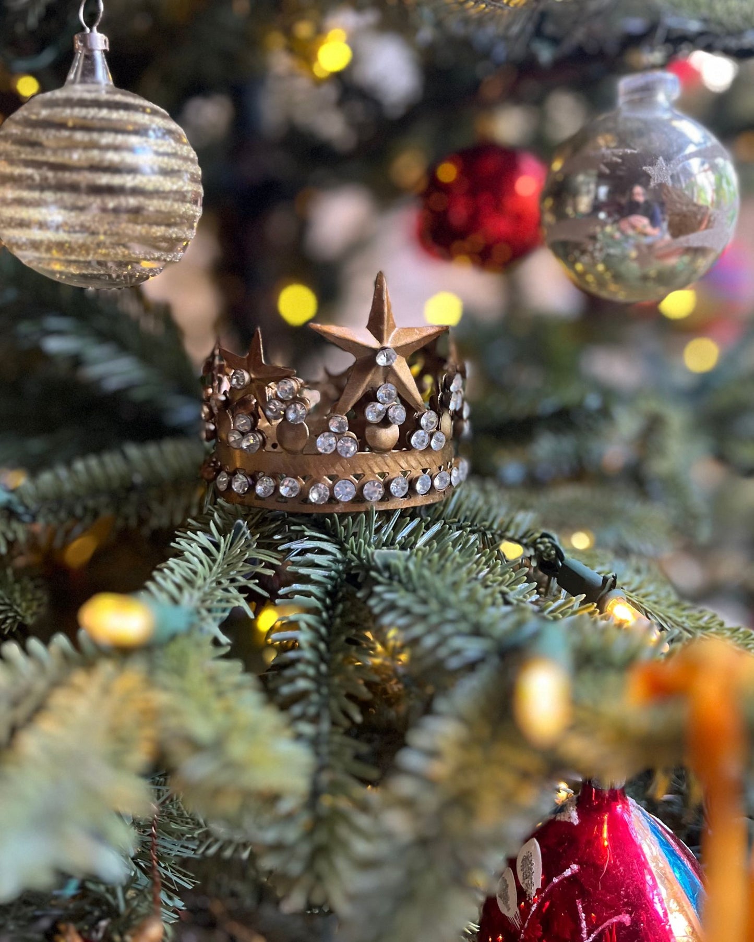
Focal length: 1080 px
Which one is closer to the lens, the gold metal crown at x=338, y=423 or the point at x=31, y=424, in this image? The gold metal crown at x=338, y=423.
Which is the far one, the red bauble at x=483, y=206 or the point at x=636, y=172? The red bauble at x=483, y=206.
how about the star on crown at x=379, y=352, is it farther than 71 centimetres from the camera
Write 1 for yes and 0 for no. 0
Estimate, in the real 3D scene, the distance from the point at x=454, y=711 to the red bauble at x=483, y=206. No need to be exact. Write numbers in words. Twenty-eight centimetres.
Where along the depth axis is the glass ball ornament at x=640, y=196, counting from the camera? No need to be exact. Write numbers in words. Thirty-three centimetres.
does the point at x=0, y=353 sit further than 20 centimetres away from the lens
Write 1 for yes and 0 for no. 1
